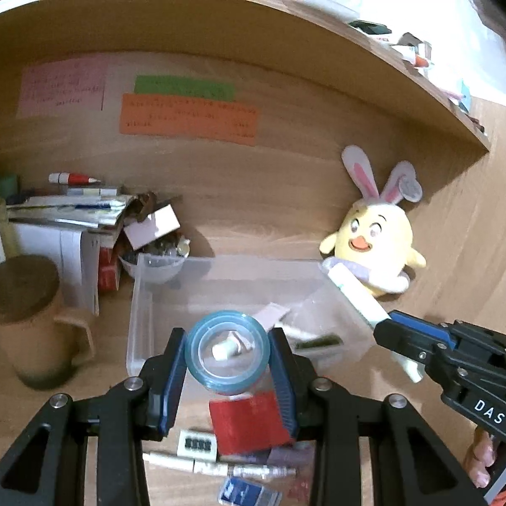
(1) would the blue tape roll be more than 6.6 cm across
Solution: No
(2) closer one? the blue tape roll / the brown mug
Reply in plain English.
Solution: The blue tape roll, by the look of it.
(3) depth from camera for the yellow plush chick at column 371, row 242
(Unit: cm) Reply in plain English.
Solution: About 38.4 cm from the camera.
